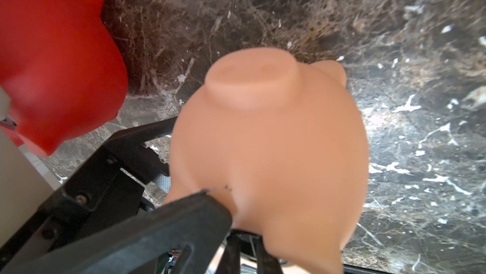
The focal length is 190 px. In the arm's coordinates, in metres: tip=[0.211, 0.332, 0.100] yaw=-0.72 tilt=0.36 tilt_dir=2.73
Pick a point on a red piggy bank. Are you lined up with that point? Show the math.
Red piggy bank: pixel (54, 60)
Where the gripper would land: (284, 144)
Error right in the image: about -0.135 m
Error up in the image: about 0.070 m
Image right, in the arm's axes = (cos(yaw), sin(yaw)) = (cos(-0.72), sin(-0.72)) = (0.752, -0.659)
Image up, in the arm's axes = (-sin(yaw), cos(yaw)) = (0.659, 0.752)
Move = error right * image right + error up * image up = -0.135 * (0.752, -0.659) + 0.070 * (0.659, 0.752) = (-0.055, 0.142) m
New position = tip + move = (0.211, 0.332) + (-0.055, 0.142) = (0.156, 0.474) m
Length of the move = sqrt((-0.055)^2 + 0.142^2) = 0.152 m
Lined up (within 0.02 m)? 0.152 >= 0.02, so no
